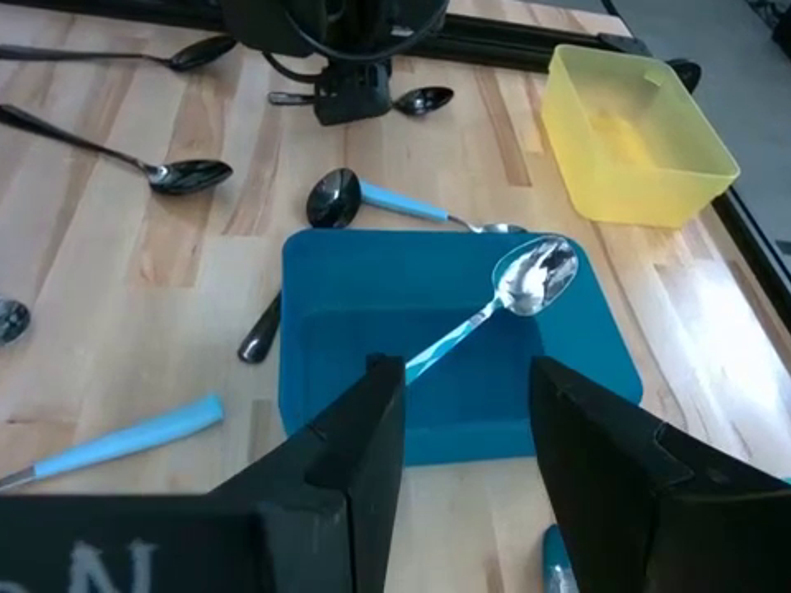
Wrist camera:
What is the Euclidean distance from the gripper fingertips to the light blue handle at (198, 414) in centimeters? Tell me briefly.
I'd put it at 22.5 cm.
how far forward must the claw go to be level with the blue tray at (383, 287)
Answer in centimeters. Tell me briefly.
23.0 cm from the fingertips.
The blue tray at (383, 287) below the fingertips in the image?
No.
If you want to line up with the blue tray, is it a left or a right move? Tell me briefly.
Left for the blue tray.
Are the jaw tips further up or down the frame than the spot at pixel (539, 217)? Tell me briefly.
In the frame, the jaw tips appear further down.
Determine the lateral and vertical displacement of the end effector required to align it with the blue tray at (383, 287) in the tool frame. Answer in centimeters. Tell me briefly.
It's 4.0 cm to the left and 6.1 cm down.
